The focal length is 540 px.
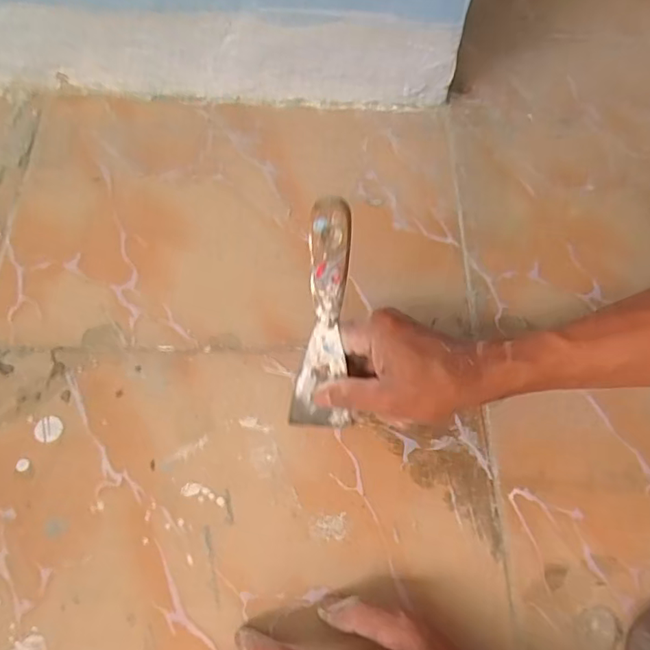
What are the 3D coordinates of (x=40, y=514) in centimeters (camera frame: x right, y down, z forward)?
(-19.9, 13.2, 37.5)

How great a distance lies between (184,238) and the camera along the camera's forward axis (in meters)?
0.484

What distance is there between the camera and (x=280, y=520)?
0.382 m

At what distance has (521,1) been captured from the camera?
66.3 centimetres

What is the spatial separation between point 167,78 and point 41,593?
0.459 metres

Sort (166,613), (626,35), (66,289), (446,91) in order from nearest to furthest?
1. (166,613)
2. (66,289)
3. (446,91)
4. (626,35)

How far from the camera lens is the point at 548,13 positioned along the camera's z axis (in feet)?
2.149

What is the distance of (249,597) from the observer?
14.17 inches

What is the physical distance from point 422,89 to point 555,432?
14.06 inches

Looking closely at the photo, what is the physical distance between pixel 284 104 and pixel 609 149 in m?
0.338

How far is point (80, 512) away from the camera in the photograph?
376mm

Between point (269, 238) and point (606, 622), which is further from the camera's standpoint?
point (269, 238)

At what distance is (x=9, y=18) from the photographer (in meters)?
0.476

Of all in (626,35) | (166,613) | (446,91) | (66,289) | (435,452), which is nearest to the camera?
(166,613)

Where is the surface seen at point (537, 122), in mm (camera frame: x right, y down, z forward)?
(225, -214, 568)

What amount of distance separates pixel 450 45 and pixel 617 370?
0.337 m

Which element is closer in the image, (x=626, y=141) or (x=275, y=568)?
(x=275, y=568)

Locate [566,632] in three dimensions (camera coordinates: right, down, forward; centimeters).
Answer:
(16.3, 20.7, 36.1)

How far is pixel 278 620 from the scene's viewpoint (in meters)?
0.356

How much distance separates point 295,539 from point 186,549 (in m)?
0.075

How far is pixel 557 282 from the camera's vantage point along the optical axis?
481 millimetres

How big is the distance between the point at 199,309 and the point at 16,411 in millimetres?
155

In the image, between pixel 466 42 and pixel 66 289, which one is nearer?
pixel 66 289
